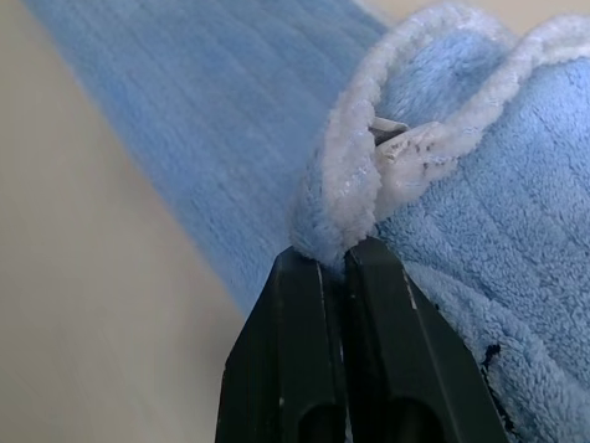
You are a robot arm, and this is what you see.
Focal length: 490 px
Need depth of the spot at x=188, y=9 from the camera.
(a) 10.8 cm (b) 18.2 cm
(b) 18.2 cm
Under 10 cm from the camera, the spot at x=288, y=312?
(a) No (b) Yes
(b) Yes
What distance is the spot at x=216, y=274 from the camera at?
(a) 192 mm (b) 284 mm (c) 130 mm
(c) 130 mm
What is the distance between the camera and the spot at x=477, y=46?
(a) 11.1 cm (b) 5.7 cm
(a) 11.1 cm
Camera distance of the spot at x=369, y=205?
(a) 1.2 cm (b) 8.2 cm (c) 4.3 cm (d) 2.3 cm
(b) 8.2 cm
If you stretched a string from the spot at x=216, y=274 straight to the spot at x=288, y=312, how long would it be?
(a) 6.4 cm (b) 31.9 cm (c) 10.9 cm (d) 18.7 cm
(a) 6.4 cm
